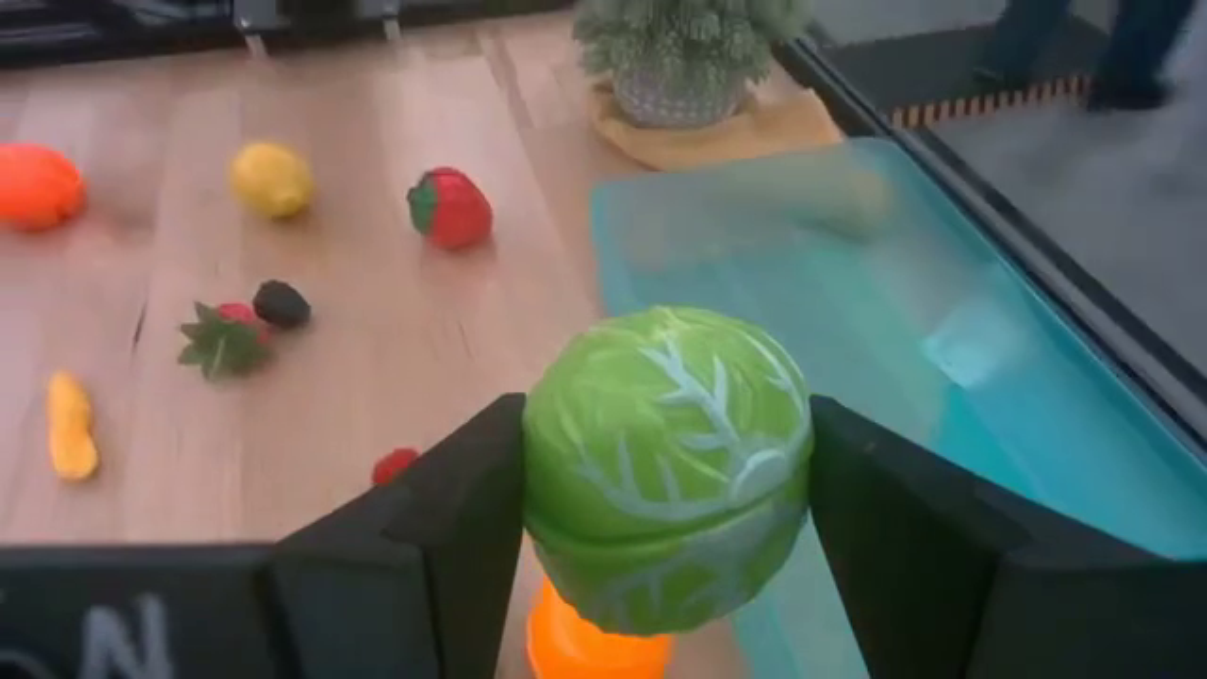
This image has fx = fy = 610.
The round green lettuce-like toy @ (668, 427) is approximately 1.7 in in width.
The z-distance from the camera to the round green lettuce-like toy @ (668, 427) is 3.3 in.
